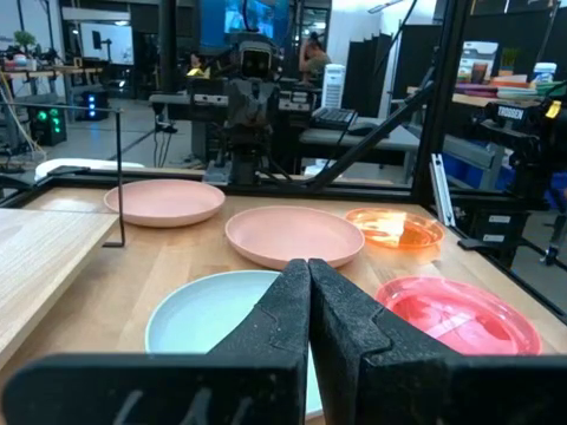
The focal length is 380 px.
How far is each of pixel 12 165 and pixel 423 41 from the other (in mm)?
4675

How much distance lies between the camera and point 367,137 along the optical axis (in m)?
0.74

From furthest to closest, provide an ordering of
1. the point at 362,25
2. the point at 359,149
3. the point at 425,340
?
the point at 362,25 → the point at 359,149 → the point at 425,340

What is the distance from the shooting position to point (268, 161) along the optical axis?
78.5 cm

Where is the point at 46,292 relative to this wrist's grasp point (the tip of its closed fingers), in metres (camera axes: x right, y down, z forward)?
(-0.211, 0.048, 0.212)

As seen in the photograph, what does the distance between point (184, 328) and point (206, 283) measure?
0.197ft

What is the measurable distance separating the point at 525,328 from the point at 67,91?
567.7 cm

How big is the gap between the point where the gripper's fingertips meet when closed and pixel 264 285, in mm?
315

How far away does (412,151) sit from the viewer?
1044mm

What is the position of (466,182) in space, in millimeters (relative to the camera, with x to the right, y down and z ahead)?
(1231, -203, 2606)

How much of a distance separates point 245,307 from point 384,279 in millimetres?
191

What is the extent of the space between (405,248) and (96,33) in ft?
17.99

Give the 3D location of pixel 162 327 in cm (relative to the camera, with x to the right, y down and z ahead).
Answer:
(-10.6, 10.1, 33.0)

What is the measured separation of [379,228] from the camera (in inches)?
25.11

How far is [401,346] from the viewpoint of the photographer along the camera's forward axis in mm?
60

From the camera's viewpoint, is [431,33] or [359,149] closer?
[359,149]

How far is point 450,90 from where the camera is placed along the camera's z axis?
71.6 cm

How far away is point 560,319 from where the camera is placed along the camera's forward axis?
424 mm

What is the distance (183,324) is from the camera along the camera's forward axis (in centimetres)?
34.9

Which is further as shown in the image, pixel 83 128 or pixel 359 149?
pixel 83 128

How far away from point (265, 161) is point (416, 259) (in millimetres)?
395

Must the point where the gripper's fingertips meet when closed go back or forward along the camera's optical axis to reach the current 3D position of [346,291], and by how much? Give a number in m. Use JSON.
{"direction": "back", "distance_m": 0.026}

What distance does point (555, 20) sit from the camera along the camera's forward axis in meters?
2.75

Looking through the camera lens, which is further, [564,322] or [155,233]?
[155,233]

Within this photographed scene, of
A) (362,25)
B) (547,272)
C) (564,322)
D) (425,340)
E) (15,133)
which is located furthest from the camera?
(362,25)

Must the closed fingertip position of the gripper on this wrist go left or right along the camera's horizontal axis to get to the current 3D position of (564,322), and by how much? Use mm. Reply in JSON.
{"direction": "right", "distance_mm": 298}

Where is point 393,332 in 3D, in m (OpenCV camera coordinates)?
(0.019, 0.020, 0.065)
